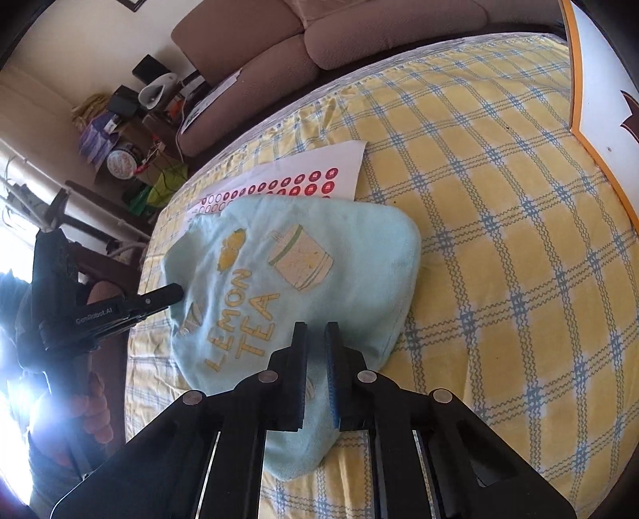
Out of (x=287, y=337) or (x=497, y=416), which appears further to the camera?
(x=287, y=337)

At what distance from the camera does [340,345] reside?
0.098 metres

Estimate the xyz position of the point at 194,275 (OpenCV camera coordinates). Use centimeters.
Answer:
(-11.5, 1.0, 21.8)

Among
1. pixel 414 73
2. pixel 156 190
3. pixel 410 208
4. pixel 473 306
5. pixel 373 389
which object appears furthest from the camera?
pixel 156 190

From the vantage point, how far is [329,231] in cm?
15.3

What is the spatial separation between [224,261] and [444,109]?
22.7cm

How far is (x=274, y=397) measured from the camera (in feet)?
0.237

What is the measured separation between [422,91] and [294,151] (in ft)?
0.463

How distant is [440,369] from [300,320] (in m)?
0.081

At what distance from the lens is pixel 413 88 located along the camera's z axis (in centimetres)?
17.6

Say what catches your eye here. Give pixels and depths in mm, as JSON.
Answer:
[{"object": "pale blue towel", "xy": [303, 255], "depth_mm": 157}]

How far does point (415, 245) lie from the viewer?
4.68 inches

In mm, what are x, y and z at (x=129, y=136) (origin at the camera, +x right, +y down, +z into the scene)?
(-1149, -802, 1056)

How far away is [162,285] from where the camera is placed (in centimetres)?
27.1

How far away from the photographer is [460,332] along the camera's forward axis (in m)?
0.098

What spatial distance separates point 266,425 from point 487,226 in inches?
5.41

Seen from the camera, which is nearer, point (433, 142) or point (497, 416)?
point (497, 416)

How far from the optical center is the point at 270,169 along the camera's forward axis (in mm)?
232
